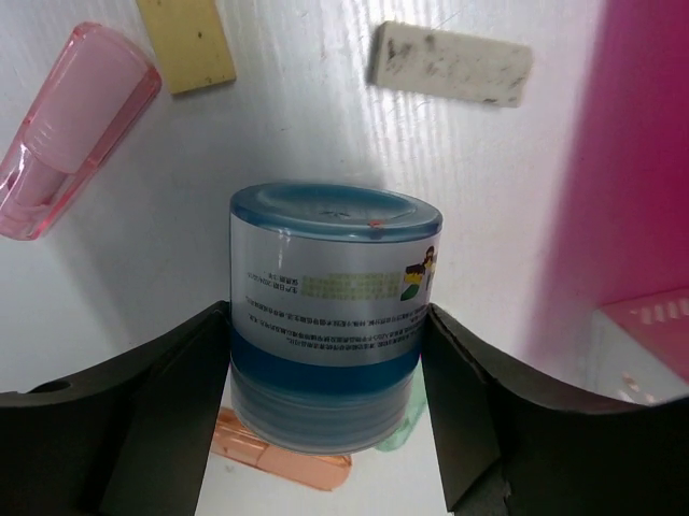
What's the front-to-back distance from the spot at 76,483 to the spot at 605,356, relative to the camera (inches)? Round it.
Just about 6 inches.

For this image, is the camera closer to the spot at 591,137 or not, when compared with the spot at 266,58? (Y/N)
N

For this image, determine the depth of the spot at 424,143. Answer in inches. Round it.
7 inches, roughly.

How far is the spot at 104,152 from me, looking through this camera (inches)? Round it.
About 6 inches from the camera.

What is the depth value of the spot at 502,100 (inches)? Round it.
6 inches from the camera.

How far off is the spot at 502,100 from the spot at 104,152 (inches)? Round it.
I get 6 inches.

